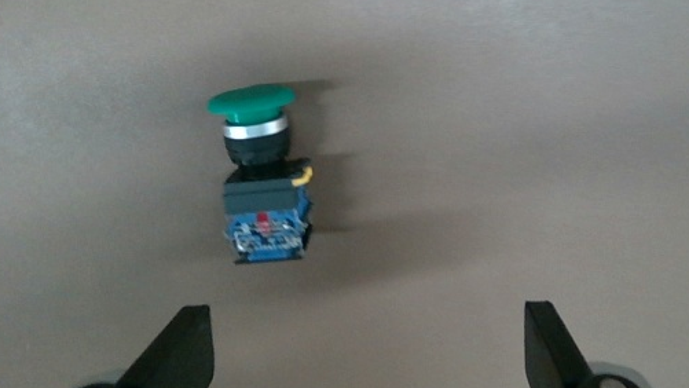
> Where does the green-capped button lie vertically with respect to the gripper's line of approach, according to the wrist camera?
Roughly 0.057 m up.
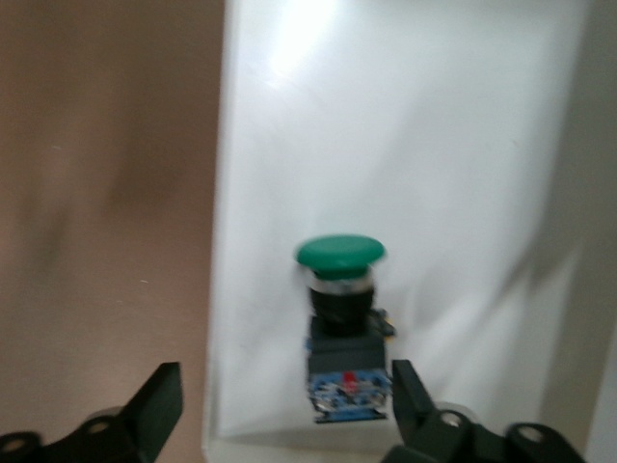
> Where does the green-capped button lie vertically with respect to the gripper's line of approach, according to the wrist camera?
Roughly 0.046 m up.
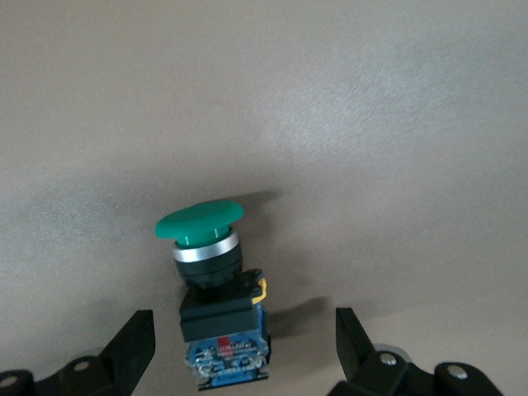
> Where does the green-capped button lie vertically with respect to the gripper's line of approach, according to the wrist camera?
Roughly 0.052 m up.
